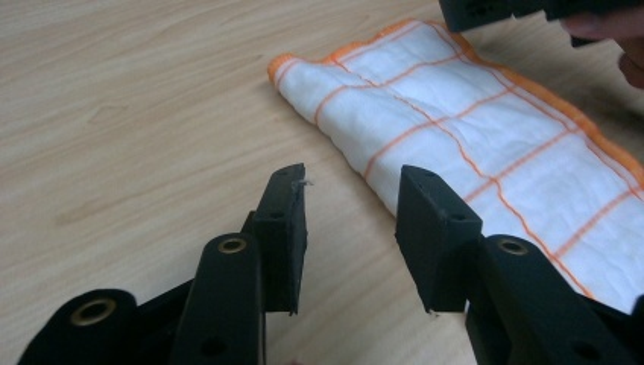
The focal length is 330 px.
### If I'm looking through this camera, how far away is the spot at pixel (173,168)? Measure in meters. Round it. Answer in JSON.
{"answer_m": 0.17}

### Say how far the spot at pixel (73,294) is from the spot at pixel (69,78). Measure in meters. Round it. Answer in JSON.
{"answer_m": 0.14}

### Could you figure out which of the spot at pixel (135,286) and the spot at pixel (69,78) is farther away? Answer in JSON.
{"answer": "spot at pixel (69,78)"}

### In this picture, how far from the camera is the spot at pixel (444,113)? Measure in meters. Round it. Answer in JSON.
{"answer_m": 0.20}

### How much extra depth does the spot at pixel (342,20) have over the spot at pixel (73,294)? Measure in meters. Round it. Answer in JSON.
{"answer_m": 0.12}

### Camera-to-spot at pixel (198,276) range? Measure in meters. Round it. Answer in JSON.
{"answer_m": 0.06}

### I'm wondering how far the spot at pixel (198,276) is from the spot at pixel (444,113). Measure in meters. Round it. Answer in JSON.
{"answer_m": 0.18}

